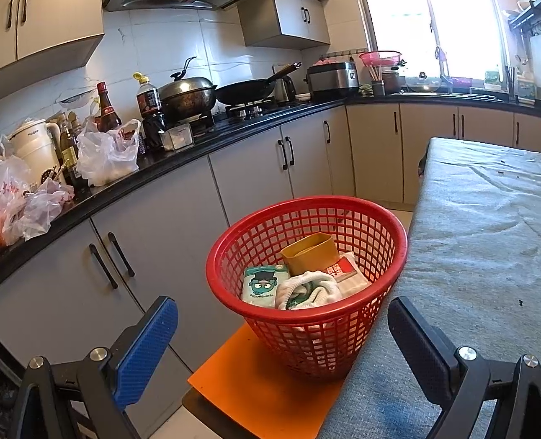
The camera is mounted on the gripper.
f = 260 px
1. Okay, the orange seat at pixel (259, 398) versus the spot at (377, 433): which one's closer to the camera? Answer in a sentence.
In the comparison between the orange seat at pixel (259, 398) and the spot at (377, 433), the closer to the camera is the spot at (377, 433).
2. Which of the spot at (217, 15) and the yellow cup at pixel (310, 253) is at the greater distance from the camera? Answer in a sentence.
Of the spot at (217, 15) and the yellow cup at pixel (310, 253), the camera is farther from the spot at (217, 15).
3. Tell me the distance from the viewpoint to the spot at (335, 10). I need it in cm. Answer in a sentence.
The spot at (335, 10) sits 157.3 cm from the camera.
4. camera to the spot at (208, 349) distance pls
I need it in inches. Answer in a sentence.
The spot at (208, 349) has a depth from the camera of 32.6 in.
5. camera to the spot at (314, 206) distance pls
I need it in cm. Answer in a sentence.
The distance between the lens and the spot at (314, 206) is 34.6 cm.
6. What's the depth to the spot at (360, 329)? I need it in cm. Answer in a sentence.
The depth of the spot at (360, 329) is 21.3 cm.
